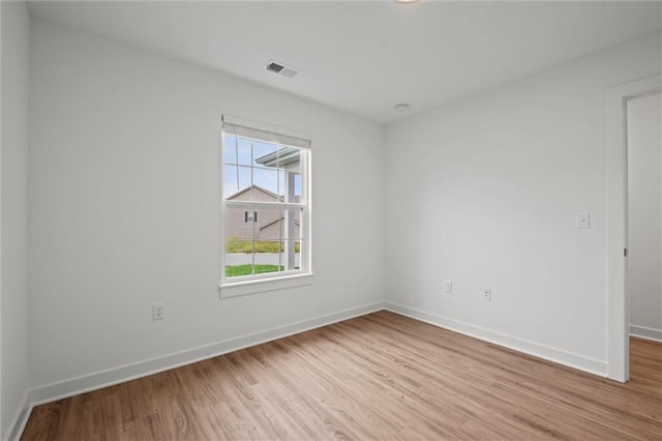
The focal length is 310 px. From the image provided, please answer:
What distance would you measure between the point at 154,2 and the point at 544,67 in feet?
9.92

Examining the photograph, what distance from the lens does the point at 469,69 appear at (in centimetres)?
269

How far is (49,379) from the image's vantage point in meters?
2.00

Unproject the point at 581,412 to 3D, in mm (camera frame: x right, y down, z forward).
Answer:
(1553, 1188, 1902)

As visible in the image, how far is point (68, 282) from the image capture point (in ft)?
6.82

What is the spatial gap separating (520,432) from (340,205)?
259cm

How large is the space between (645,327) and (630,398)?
1639 mm

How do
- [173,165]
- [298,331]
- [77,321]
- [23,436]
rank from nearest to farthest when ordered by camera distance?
[23,436], [77,321], [173,165], [298,331]

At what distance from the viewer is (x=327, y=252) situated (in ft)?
11.7

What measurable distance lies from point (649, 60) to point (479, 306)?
7.76 ft

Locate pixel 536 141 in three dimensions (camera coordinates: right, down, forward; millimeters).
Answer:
(1837, -708, 2750)

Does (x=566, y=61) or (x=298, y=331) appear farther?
(x=298, y=331)

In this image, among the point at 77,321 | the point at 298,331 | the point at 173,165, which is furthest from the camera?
the point at 298,331

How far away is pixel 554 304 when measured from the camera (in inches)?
104

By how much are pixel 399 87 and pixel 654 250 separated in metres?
3.11

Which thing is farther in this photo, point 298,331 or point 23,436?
point 298,331

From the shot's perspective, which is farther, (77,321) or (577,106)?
(577,106)

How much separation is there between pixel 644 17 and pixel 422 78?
4.81 feet

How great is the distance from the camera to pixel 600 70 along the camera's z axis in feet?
7.89

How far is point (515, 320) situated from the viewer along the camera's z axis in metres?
2.87

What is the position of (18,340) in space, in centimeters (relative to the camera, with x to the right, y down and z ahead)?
(-179, 68, 176)

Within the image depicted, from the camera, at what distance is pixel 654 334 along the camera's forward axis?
309 centimetres

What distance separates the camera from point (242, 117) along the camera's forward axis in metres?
2.89
